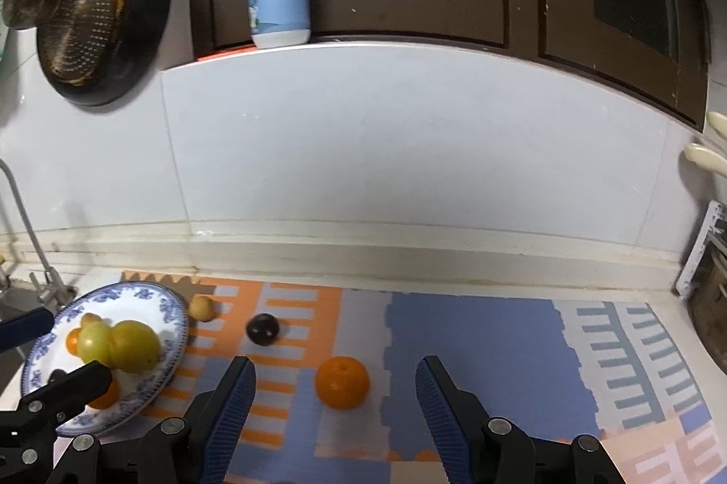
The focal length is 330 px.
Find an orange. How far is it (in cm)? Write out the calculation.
Position in the image: (340, 378)
Endpoints: (314, 382), (369, 382)
Apparent size = 369 - 314 = 55 px
Physical size: about 3.9 cm
Depth = focal length * physical size / apparent size = 330 * 3.9 / 55 = 23.4 cm
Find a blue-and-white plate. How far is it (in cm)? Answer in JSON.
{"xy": [146, 302], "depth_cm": 32.4}
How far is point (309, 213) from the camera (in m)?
0.343
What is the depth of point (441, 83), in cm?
24.5
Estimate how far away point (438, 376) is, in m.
0.098
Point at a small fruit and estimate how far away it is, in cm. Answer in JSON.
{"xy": [134, 345], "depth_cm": 23.0}
